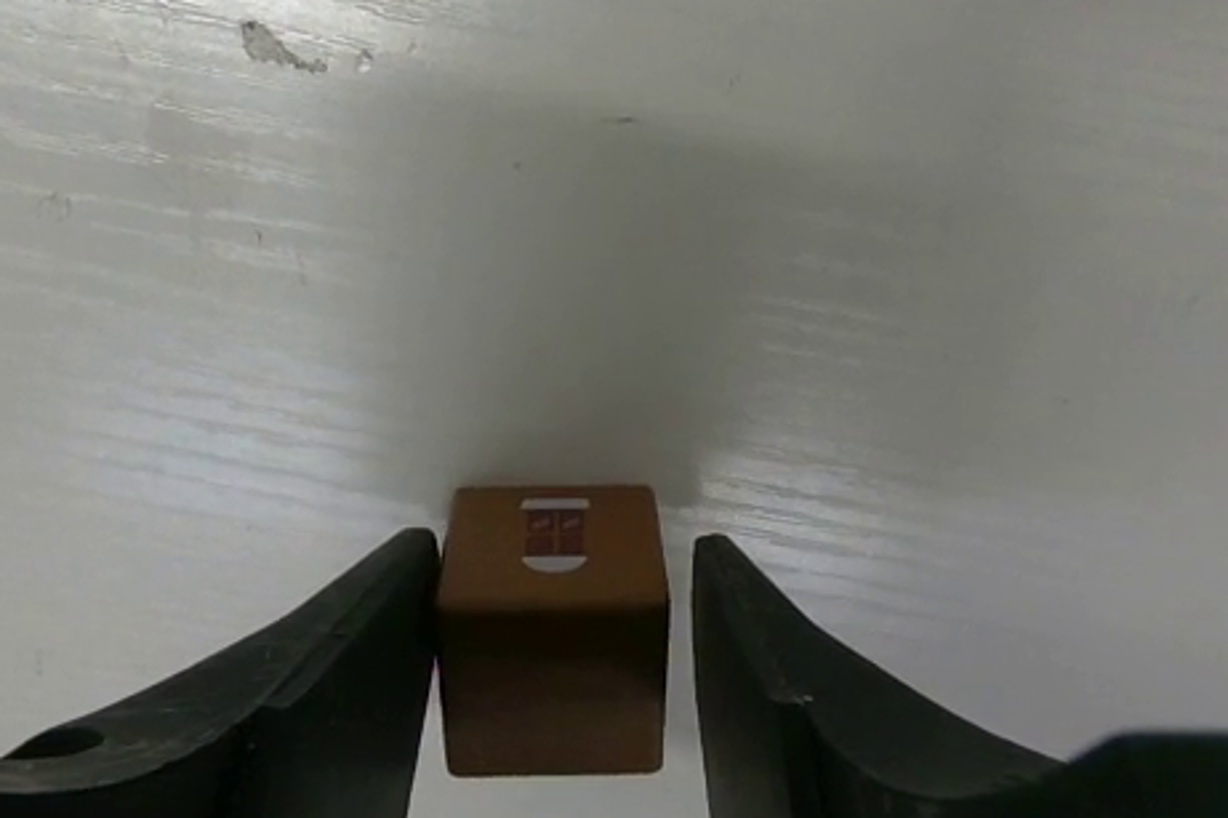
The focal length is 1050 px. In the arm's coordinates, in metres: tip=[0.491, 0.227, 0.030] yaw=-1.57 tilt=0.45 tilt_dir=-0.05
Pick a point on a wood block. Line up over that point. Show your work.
Wood block: at (552, 600)
Where the gripper would land: (560, 555)
Offset right in the image: about 0.000 m
Offset up in the image: about 0.005 m (measured parallel to the ground, though from here the point appears below the landing spot)
Image right, in the arm's axes = (cos(yaw), sin(yaw)) = (cos(-1.57), sin(-1.57)) = (0.001, -1.000)
Image up, in the arm's axes = (-sin(yaw), cos(yaw)) = (1.000, 0.001)
Move = offset right * image right + offset up * image up = 0.000 * (0.001, -1.000) + 0.005 * (1.000, 0.001) = (0.005, 0.000) m
Target = tip + move = (0.491, 0.227) + (0.005, 0.000) = (0.496, 0.227) m
Length of the move = sqrt(0.005^2 + 0.000^2) = 0.005 m
Lined up before moving (within 0.02 m)? 0.005 < 0.02, so yes
